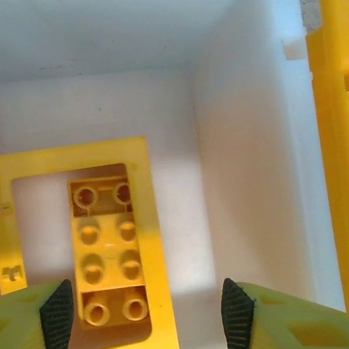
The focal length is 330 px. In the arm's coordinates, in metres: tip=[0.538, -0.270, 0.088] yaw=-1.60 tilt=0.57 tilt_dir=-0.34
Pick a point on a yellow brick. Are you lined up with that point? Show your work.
Yellow brick: at (106, 255)
Where the gripper would land: (130, 271)
Gap right in the image: about -0.010 m
Gap up in the image: about 0.007 m
Image right, in the arm's axes = (cos(yaw), sin(yaw)) = (cos(-1.60), sin(-1.60)) = (-0.029, -1.000)
Image up, in the arm's axes = (-sin(yaw), cos(yaw)) = (1.000, -0.029)
Move = gap right * image right + gap up * image up = -0.010 * (-0.029, -1.000) + 0.007 * (1.000, -0.029) = (0.007, 0.010) m
Target = tip + move = (0.538, -0.270) + (0.007, 0.010) = (0.545, -0.260) m
Distance to move = sqrt(0.007^2 + 0.010^2) = 0.012 m
Lined up (within 0.02 m)? 0.012 < 0.02, so yes
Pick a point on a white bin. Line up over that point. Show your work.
White bin: at (244, 147)
Where the gripper would land: (130, 271)
Gap right in the image: about 0.039 m
Gap up in the image: about 0.047 m
Image right, in the arm's axes = (cos(yaw), sin(yaw)) = (cos(-1.60), sin(-1.60)) = (-0.029, -1.000)
Image up, in the arm's axes = (-sin(yaw), cos(yaw)) = (1.000, -0.029)
Move = gap right * image right + gap up * image up = 0.039 * (-0.029, -1.000) + 0.047 * (1.000, -0.029) = (0.046, -0.040) m
Target = tip + move = (0.538, -0.270) + (0.046, -0.040) = (0.584, -0.310) m
Distance to move = sqrt(0.046^2 + (-0.040)^2) = 0.061 m
Lined up to begin with (within 0.02 m)? 0.061 >= 0.02, so no
